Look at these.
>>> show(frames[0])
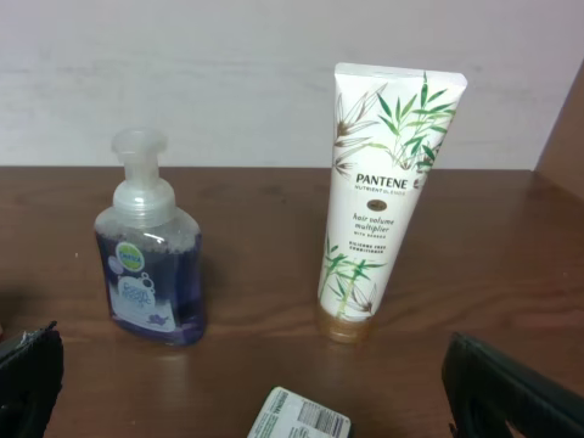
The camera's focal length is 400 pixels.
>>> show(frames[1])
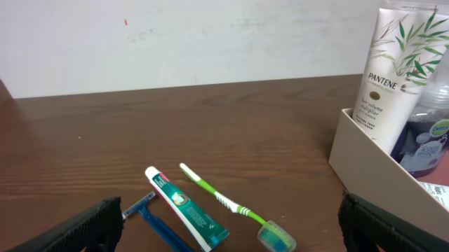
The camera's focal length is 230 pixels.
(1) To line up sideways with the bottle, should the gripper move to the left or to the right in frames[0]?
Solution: Left
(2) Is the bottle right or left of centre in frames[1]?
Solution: Right
